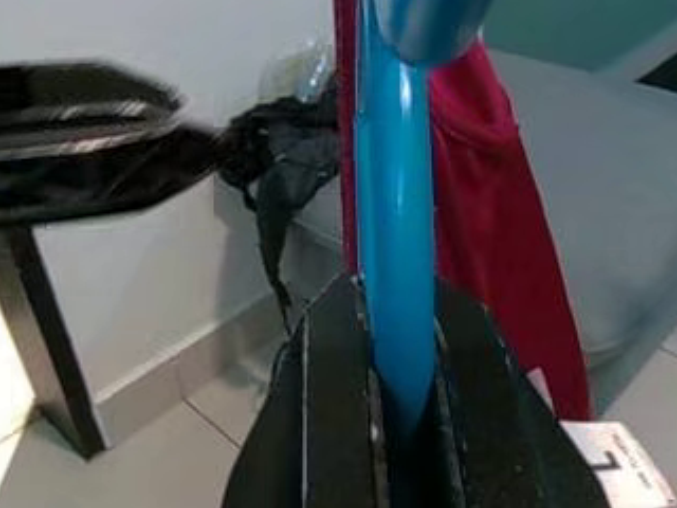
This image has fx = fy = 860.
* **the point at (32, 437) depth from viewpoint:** 1.3 metres
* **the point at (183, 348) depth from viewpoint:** 1.3 metres
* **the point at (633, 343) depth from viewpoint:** 0.9 metres
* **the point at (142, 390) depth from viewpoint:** 1.2 metres
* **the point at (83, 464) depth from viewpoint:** 1.2 metres
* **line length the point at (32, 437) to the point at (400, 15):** 1.3 metres
